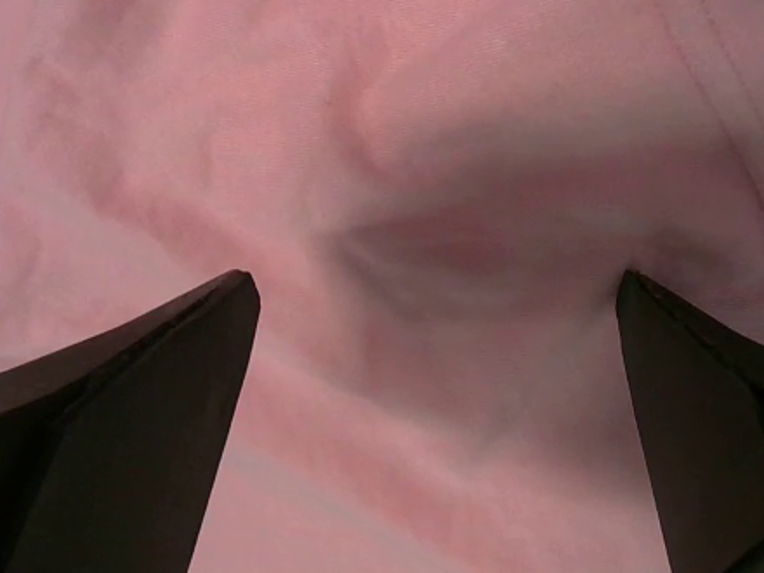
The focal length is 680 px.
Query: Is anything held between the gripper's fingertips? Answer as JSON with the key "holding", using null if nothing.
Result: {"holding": null}
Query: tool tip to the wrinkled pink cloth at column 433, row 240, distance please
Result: 0.5 in
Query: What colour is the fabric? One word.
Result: Pink
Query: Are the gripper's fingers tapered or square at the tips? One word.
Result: Tapered
